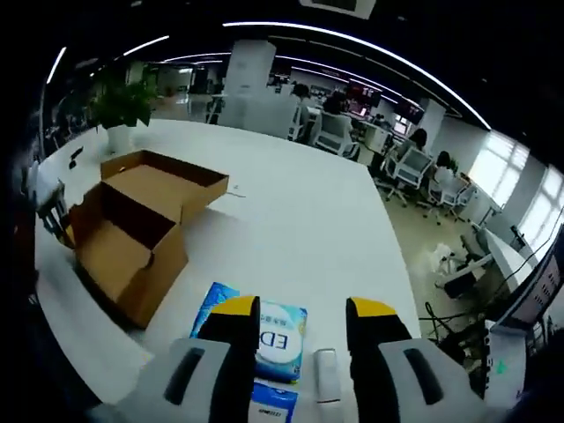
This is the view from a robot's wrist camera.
Q1. How far off is pixel (x=154, y=200) from whoever took this picture? Roughly is fine.
A1. It's about 259 mm away.

Q2. Give me the range from the camera to pixel (x=450, y=180). Roughly is fine.
A2. Approximately 2470 mm.

Q3. Compute the depth of pixel (x=276, y=326) in camera coordinates. Roughly is fine.
A3. 187 mm from the camera.

